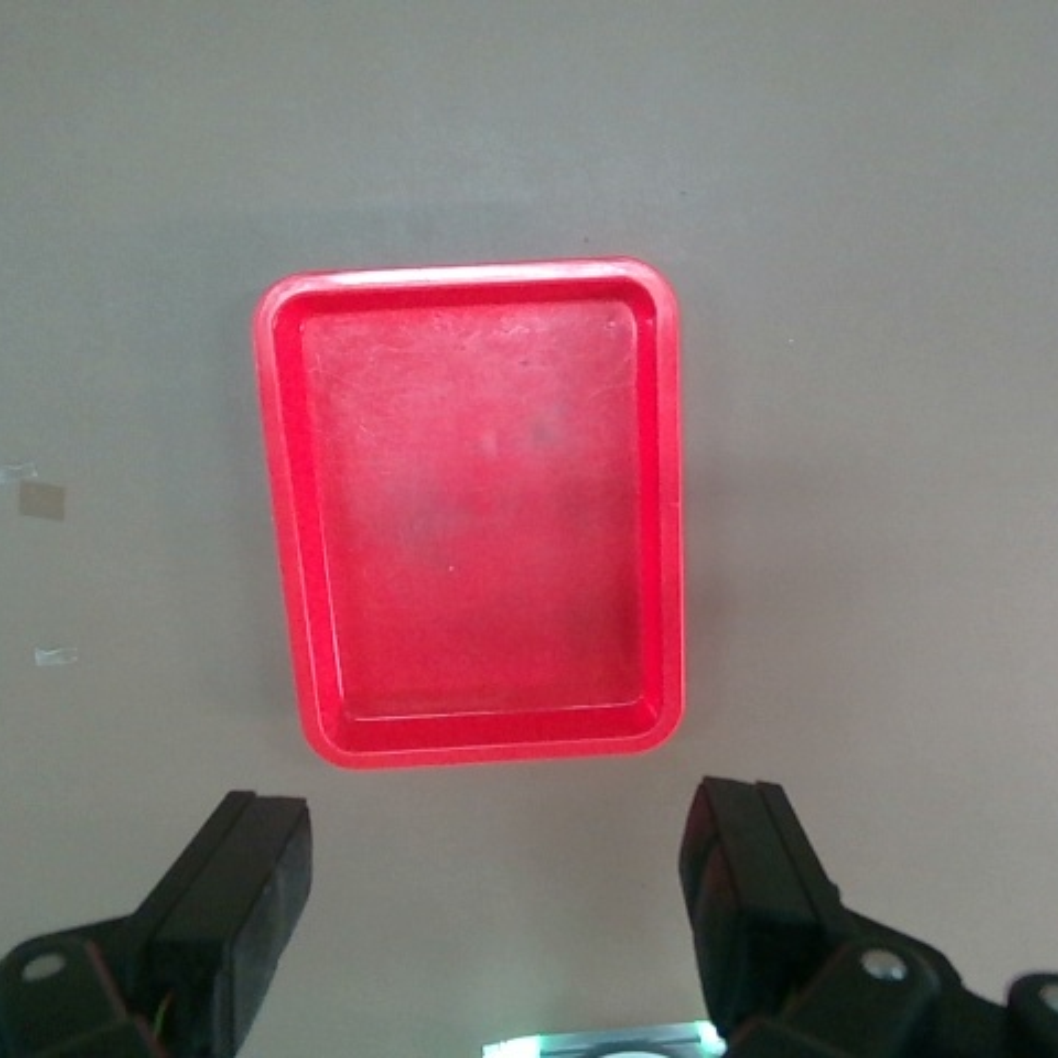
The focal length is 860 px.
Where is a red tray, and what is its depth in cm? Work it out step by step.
Pixel: (472, 424)
Endpoints: (462, 268), (488, 759)
Size in the image = √((488 − 462)² + (759 − 268)²) = 492 px
Actual size ≈ 33.0 cm
Distance = focal length × actual size / size in the image = 860 × 33.0 / 492 = 57.7 cm
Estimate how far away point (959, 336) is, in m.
0.565
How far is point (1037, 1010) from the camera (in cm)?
9.3
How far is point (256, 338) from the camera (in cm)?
52.7
